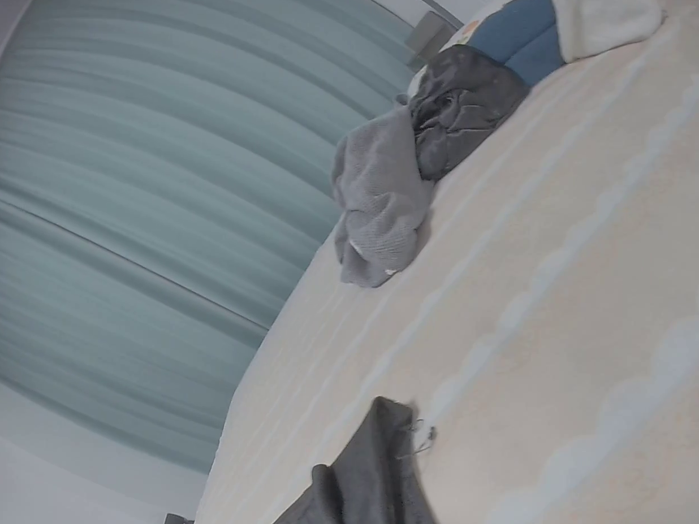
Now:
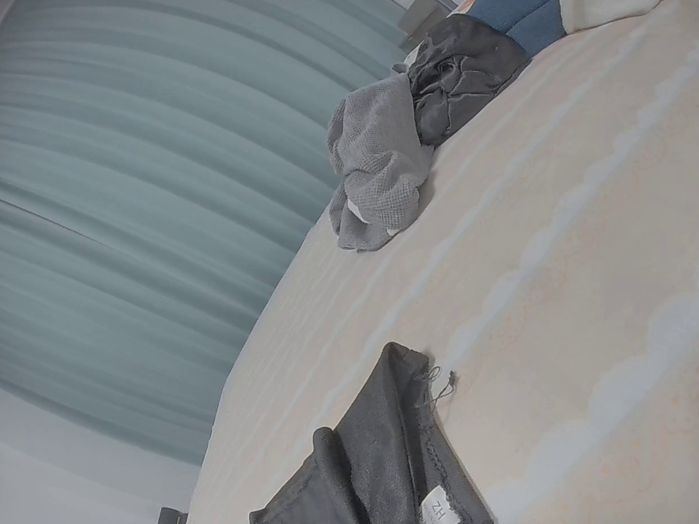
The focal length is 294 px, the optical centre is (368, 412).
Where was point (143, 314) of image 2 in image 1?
[154, 324]
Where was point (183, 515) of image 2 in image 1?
[188, 523]
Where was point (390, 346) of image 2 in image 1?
[378, 400]
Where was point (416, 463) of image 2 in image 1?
[397, 508]
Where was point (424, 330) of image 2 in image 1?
[412, 381]
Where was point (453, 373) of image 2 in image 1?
[433, 428]
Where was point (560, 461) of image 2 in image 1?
[510, 521]
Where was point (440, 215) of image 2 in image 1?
[434, 260]
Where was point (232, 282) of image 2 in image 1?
[242, 296]
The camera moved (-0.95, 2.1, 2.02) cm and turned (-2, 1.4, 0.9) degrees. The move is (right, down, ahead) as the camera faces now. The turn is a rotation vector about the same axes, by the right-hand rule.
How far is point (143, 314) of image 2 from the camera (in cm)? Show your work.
In image 1: (154, 324)
Lens distortion: too large to triangulate
Depth by eye ≈ 136.5 cm
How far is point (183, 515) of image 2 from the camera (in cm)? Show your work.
In image 1: (188, 523)
Lens distortion: too large to triangulate
Depth by eye ≈ 206.0 cm
